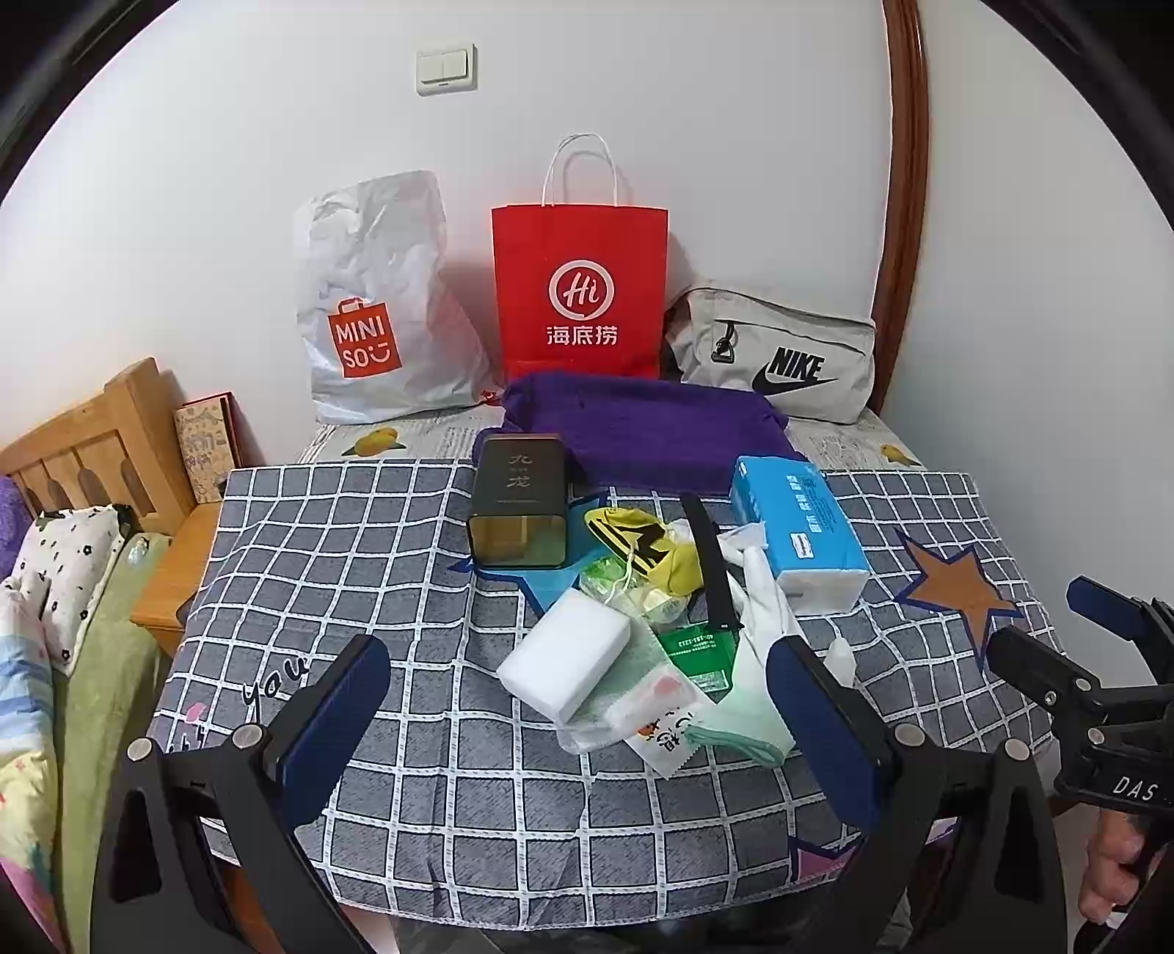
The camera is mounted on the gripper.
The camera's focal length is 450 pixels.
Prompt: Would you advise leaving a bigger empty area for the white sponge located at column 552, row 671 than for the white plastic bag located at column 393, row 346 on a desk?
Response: No

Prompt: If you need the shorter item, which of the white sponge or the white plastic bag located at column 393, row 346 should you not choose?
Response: The white plastic bag

